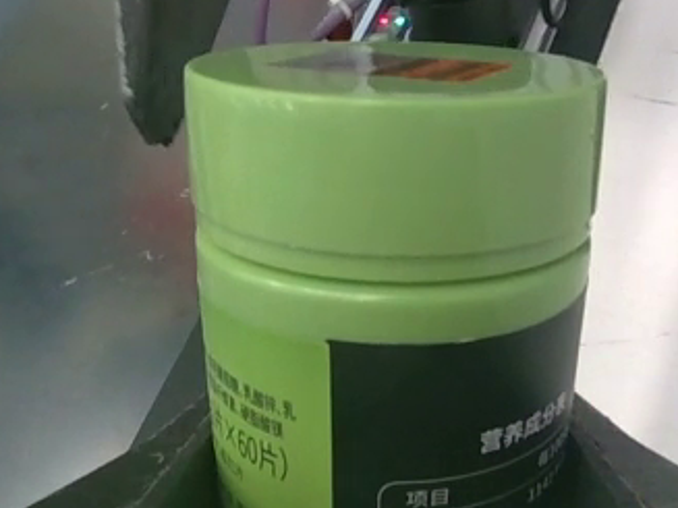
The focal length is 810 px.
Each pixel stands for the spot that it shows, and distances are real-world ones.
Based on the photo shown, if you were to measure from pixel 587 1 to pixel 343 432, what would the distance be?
506 millimetres

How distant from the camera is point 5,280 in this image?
51.7 centimetres

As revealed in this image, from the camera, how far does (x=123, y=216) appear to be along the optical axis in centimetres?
52.0

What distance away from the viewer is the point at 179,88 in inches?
5.74

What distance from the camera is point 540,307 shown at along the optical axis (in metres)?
0.086

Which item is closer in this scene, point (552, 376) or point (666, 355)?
point (552, 376)

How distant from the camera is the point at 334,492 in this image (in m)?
0.091

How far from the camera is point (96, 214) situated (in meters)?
0.528

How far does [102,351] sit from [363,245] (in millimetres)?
417

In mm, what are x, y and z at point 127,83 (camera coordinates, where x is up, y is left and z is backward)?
(28, 35, -141)

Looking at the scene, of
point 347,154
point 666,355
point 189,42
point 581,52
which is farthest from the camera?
point 581,52

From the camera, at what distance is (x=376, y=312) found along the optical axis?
3.20 inches

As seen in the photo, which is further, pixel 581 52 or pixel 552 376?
pixel 581 52

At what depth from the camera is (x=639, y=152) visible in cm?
45.5

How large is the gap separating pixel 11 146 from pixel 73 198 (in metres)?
0.079

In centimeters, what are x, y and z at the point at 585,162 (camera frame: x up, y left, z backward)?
(1.0, -2.7, -8.6)

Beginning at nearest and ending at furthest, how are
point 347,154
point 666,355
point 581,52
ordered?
point 347,154 < point 666,355 < point 581,52

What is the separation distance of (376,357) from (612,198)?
0.392m

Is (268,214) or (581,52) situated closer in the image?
(268,214)

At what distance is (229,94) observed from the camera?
8.1 centimetres

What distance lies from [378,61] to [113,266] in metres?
0.424

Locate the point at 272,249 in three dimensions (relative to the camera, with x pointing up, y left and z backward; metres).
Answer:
(0.000, 0.007, -0.083)

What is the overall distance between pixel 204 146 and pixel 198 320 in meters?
0.386
